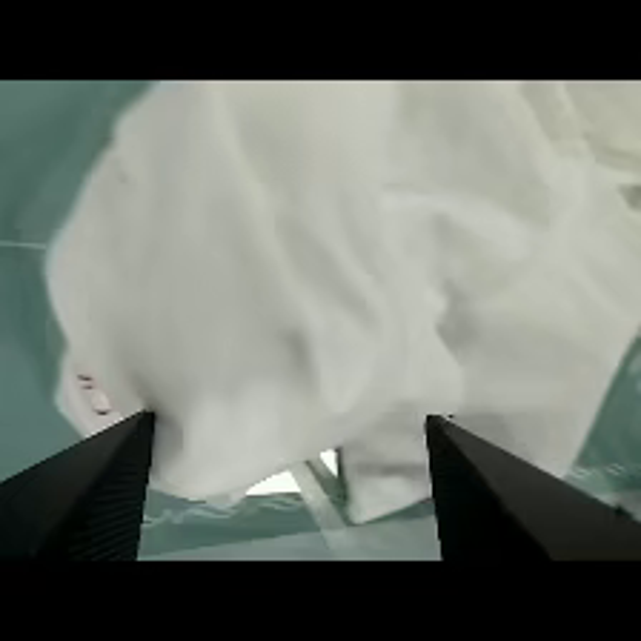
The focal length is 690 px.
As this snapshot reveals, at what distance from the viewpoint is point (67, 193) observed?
0.230 metres

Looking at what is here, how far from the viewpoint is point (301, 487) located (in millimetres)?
320

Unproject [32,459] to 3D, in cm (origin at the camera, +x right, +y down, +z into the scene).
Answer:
(-9.9, 4.7, 25.5)

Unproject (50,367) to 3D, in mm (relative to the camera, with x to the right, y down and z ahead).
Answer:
(-89, 13, 246)

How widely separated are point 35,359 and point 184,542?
0.109 metres

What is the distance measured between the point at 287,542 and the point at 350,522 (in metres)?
0.035

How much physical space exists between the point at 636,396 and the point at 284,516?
9.53 inches

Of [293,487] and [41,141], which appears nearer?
[41,141]

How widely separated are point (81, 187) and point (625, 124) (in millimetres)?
260

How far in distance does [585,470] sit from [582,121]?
0.217 metres

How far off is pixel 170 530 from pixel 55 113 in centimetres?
17.4

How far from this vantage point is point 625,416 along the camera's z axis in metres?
0.425

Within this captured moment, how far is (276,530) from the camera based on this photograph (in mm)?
322

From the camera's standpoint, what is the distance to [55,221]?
0.231 metres

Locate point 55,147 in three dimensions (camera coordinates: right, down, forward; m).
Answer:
(-0.080, -0.061, 0.226)

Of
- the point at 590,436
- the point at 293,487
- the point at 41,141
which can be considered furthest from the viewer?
the point at 590,436

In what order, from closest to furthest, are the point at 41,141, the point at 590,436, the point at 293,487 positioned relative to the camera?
the point at 41,141 → the point at 293,487 → the point at 590,436

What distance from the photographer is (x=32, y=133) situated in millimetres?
222

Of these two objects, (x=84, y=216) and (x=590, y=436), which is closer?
(x=84, y=216)

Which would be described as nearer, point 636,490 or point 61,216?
point 61,216

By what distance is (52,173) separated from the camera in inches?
8.97

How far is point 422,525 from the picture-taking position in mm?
363

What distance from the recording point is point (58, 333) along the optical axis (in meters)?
0.243
